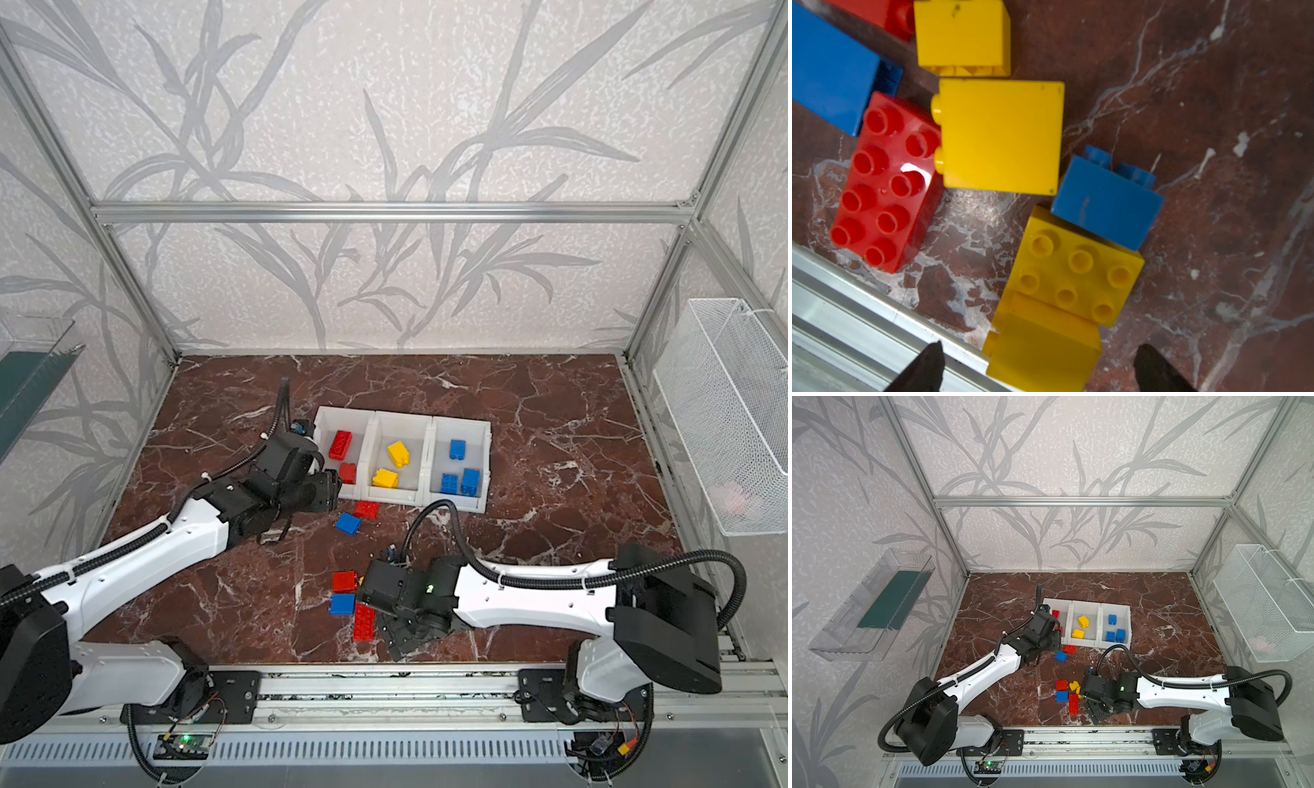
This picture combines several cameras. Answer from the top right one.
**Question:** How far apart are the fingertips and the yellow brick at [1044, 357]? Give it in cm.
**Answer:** 0.6cm.

